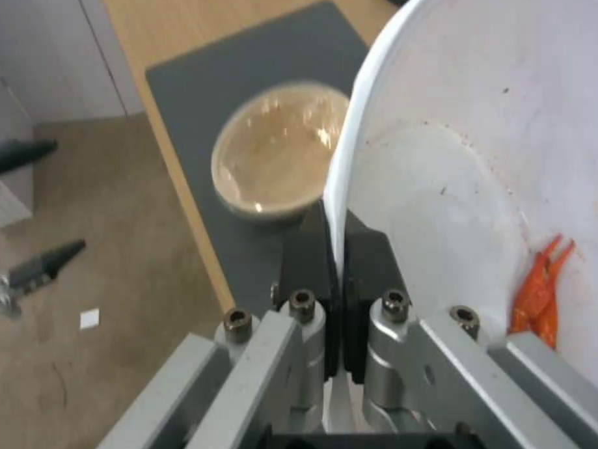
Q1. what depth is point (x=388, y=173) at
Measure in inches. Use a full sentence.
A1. The camera is separated from point (x=388, y=173) by 7.2 inches.

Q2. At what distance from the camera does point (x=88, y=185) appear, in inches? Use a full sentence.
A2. From the viewpoint of this photo, point (x=88, y=185) is 51.9 inches away.

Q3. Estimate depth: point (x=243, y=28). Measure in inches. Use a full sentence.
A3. The distance from the camera to point (x=243, y=28) is 24.0 inches.

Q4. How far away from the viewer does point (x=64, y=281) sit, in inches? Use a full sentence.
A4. The z-distance from the camera to point (x=64, y=281) is 45.7 inches.

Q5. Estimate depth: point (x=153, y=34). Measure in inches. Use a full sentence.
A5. Seen from the camera, point (x=153, y=34) lies at a depth of 22.9 inches.

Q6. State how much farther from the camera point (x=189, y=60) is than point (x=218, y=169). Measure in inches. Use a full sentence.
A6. The additional distance from the camera to point (x=189, y=60), beyond point (x=218, y=169), is 6.4 inches.

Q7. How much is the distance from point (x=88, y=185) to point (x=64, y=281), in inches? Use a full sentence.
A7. The distance of point (x=88, y=185) from point (x=64, y=281) is about 12.7 inches.

